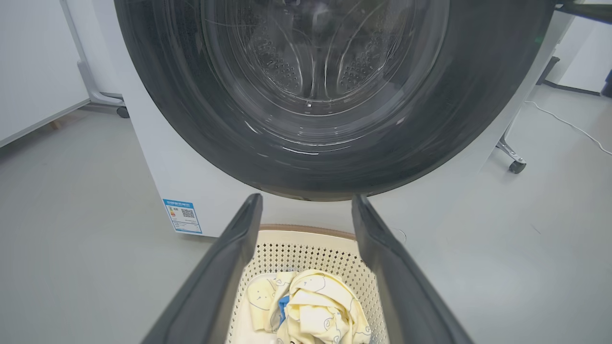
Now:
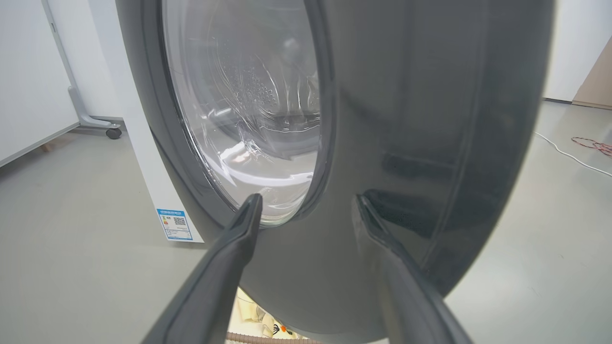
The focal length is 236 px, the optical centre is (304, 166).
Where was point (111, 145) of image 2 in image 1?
[120, 123]
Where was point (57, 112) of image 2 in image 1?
[66, 87]
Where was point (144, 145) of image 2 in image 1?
[147, 126]
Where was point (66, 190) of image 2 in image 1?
[72, 170]
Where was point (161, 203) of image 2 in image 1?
[167, 193]
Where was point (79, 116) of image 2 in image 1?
[89, 92]
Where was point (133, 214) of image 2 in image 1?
[140, 200]
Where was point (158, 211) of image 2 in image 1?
[165, 201]
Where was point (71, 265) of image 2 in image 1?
[72, 254]
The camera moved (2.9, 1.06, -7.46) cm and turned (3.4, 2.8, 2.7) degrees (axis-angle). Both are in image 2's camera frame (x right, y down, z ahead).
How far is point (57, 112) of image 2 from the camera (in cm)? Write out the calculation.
In image 1: (66, 87)
Lens distortion: too large to triangulate
Estimated depth ~ 92.2 cm
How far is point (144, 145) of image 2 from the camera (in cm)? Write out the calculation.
In image 1: (147, 126)
Lens distortion: small
Without the rotation = (147, 126) rotated by (-3.4, -2.8, -2.7) degrees = (130, 147)
Disparity in x = 130 - 144 = -14 px
Pixels from centre = 130 - 304 = -174 px
Depth = (focal length * move right - pixels from centre * move ahead) / disparity = (236 * 2.9 - (-174) * (-7.46)) / (-14) = (684.4 - 1298.04) / (-14) = -613.64 / (-14) = 43.8 cm
